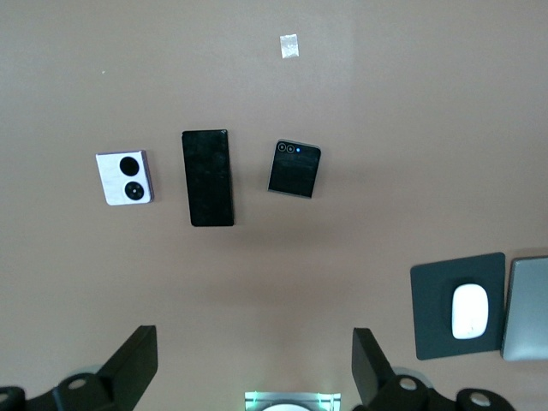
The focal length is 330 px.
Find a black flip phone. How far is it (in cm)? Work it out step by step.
Position in the image: (204, 147)
Edges: (204, 130), (211, 225)
Span in the image = √((211 − 204)² + (225 − 130)²) = 95 px
Physical span ≈ 15.4 cm
Distance from the camera = focal length × physical span ÷ span in the image = 330 × 15.4 ÷ 95 = 53.5 cm
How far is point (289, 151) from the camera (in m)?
0.515
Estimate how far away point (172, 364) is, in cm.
65.7
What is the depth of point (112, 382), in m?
0.113
